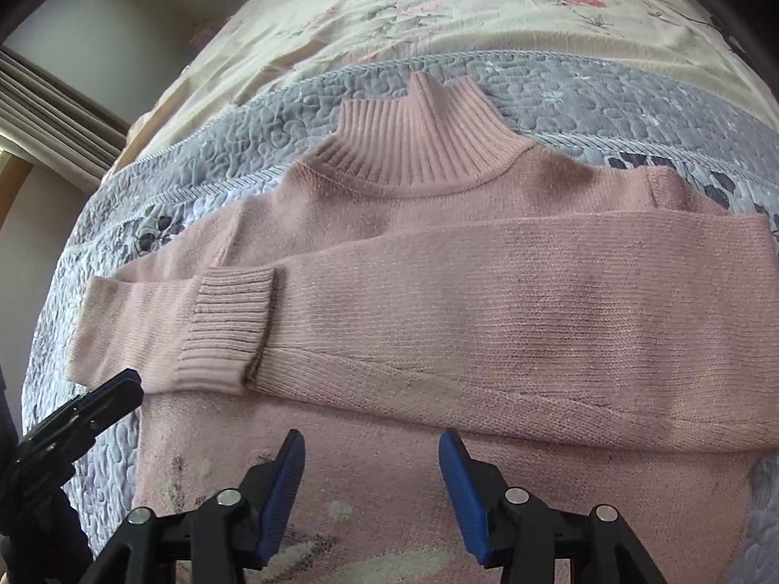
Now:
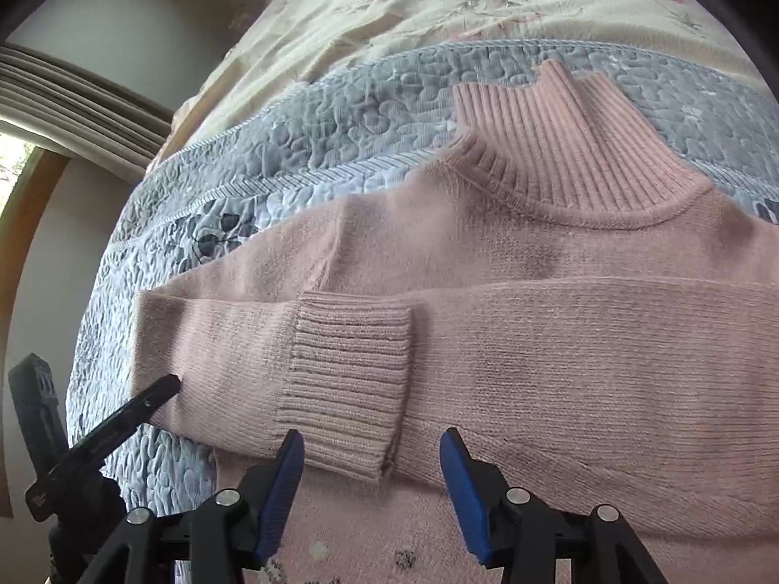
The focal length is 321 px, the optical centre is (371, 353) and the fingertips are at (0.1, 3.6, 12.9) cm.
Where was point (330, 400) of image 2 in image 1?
[215, 338]
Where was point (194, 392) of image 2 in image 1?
[126, 352]
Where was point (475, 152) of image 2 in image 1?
[327, 153]
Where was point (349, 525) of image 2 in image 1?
[224, 436]
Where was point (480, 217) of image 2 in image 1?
[328, 200]
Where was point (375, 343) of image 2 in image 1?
[248, 295]
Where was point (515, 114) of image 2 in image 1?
[379, 121]
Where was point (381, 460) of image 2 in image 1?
[243, 374]
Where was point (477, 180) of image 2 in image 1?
[326, 173]
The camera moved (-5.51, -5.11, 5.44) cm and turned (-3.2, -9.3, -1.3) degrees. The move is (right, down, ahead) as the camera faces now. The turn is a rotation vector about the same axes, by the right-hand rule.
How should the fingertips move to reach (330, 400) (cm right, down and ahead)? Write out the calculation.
In image 1: (215, 338)
Lens distortion: small
Without the rotation = (215, 338) rotated by (3.2, 9.3, 1.3) degrees = (275, 319)
Shift in y = 319 − 400 = -81 px
Pixels from centre = 319 − 353 = -34 px
Depth = (focal length × move down − pixels from centre × move ahead) ÷ shift = (321 × (-5.11) − (-34) × 5.44) ÷ (-81) = (-1640.31 − (-184.96)) ÷ (-81) = -1455.35 ÷ (-81) = 18.0 cm
Right of the camera = (x − centre x) × depth ÷ focal length = (330 − 371) × 18.0 ÷ 321 = -2.3 cm
Down from the camera = (y − centre y) × depth ÷ focal length = (400 − 353) × 18.0 ÷ 321 = 2.6 cm
Offset = (right, down, depth) − fingertips = (-2.3, 2.6, 18.0) − (0.1, 3.6, 12.9) = (-2.4, -1.0, 5.1) cm
Between the fingers? no
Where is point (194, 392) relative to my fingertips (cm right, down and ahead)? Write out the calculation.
In image 1: (126, 352)
Lens distortion: too large to triangulate
Depth ≈ 24.0 cm
Right of the camera ≈ -15.0 cm
Down from the camera ≈ 3.3 cm
Offset = (right, down, depth) − fingertips = (-15.0, 3.3, 24.0) − (0.1, 3.6, 12.9) = (-15.1, -0.3, 11.1) cm
Between the fingers? no
